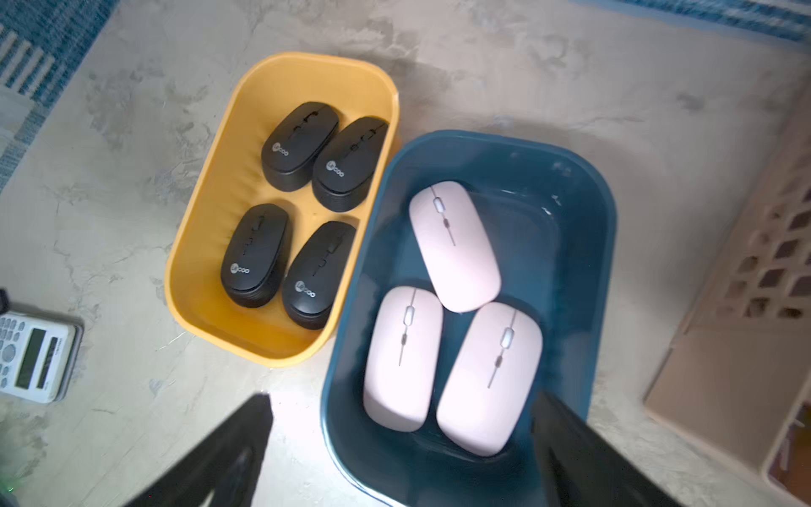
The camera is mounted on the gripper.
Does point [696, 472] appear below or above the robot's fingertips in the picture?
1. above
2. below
2.

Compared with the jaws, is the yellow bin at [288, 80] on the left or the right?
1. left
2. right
1.

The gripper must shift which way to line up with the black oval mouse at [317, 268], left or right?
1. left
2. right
1.

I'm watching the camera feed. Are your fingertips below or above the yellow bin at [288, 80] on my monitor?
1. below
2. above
1.

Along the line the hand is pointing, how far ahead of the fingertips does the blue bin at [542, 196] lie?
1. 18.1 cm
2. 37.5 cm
1.

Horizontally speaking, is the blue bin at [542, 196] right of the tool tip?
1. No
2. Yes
2.

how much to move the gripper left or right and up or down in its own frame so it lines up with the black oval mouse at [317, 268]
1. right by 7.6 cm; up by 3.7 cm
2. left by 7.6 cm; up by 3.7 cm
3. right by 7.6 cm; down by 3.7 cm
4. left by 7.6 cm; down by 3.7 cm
4.

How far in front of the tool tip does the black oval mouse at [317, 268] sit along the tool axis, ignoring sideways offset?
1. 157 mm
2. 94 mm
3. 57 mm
1.

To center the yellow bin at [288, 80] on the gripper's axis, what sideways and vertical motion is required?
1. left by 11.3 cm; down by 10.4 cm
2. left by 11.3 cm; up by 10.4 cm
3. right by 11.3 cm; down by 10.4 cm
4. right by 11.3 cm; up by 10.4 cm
2.

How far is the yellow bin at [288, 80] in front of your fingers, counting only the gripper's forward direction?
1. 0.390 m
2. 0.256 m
2.

